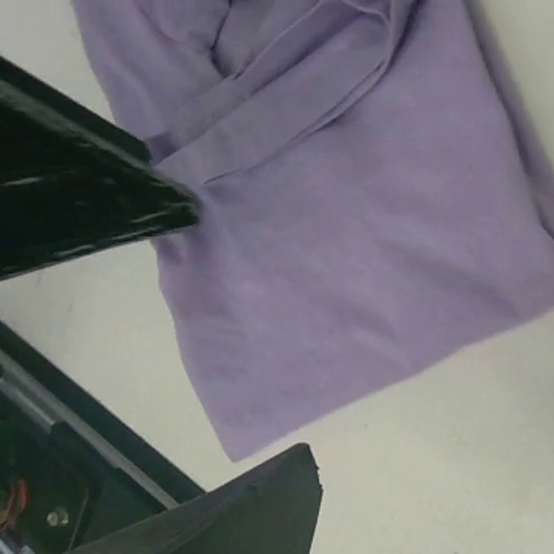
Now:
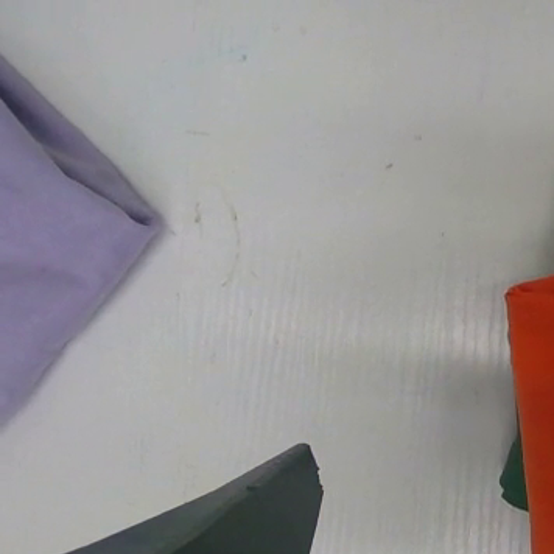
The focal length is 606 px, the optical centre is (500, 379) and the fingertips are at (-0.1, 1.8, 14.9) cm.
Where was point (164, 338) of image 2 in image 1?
[547, 370]
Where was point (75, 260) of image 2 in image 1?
[513, 288]
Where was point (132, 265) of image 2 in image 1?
[553, 305]
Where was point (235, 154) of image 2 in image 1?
out of view
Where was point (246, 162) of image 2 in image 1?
out of view
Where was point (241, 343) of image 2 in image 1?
out of view
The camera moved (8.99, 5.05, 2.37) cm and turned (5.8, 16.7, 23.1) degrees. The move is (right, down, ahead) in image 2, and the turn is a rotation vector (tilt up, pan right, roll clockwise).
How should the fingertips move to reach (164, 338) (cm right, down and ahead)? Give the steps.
Match in image 1: (547, 370)
Lens distortion: small
Corrected for the turn = (547, 370) rotated by (-5.8, -16.7, -23.1) degrees = (378, 448)
Disparity in x = 378 - 164 = 214 px
Pixels from centre = 378 - 500 = -122 px
Depth = (focal length · move right - pixels from centre · move ahead) / disparity = (606 · 8.99 - (-122) · 2.37) / 214 = (5447.94 - (-289.14)) / 214 = 5737.08 / 214 = 26.8 cm
Right of the camera ≈ -15.1 cm
Down from the camera ≈ -1.8 cm
From the fingertips = (right, down, depth) - fingertips = (-15.1, -1.8, 26.8) - (-0.1, 1.8, 14.9) = (-15.0, -3.6, 11.9) cm
Would the fingertips close on that exact spot? no
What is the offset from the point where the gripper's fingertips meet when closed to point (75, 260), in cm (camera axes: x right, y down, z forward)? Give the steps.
Match in image 1: (513, 288)
Lens distortion: small
Corrected for the turn = (513, 288) rotated by (-5.8, -16.7, -23.1) degrees = (311, 385)
Disparity in x = 311 - 75 = 236 px
Pixels from centre = 311 - 500 = -189 px
Depth = (focal length · move right - pixels from centre · move ahead) / disparity = (606 · 8.99 - (-189) · 2.37) / 236 = (5447.94 - (-447.93)) / 236 = 5895.87 / 236 = 25.0 cm
Right of the camera ≈ -17.8 cm
Down from the camera ≈ -5.0 cm
From the fingertips = (right, down, depth) - fingertips = (-17.8, -5.0, 25.0) - (-0.1, 1.8, 14.9) = (-17.7, -6.8, 10.1) cm
Would the fingertips close on that exact spot? no
